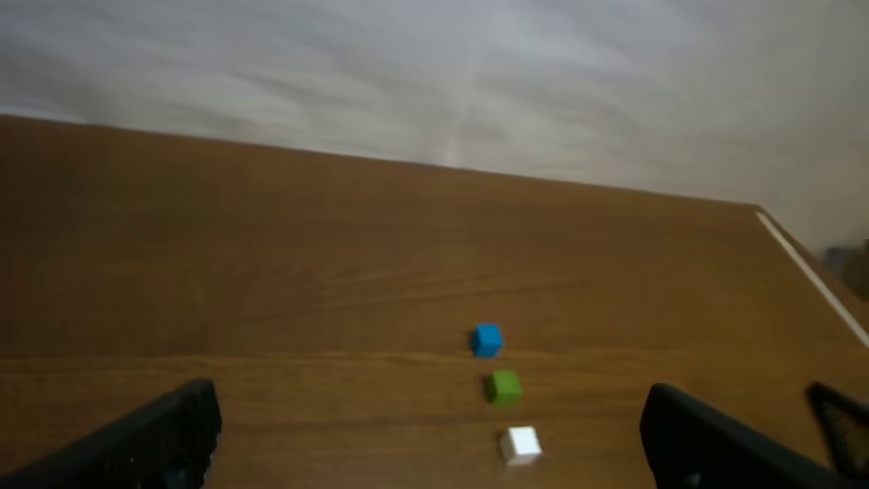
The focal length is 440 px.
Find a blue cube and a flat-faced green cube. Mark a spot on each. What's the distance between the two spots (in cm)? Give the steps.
Blue cube: pixel (486, 344), depth ≈ 49.9 cm
Flat-faced green cube: pixel (503, 385), depth ≈ 45.9 cm
Difference across the image ≈ 3.6 cm
Depth difference = 49.9 − 45.9 = 4.0 cm
Straight-line distance = √(difference across the image² + depth difference²) = √(3.6² + 4.0²) = 5.4 cm
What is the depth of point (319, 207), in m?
0.628
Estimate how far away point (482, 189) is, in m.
0.771
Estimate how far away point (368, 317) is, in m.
0.513
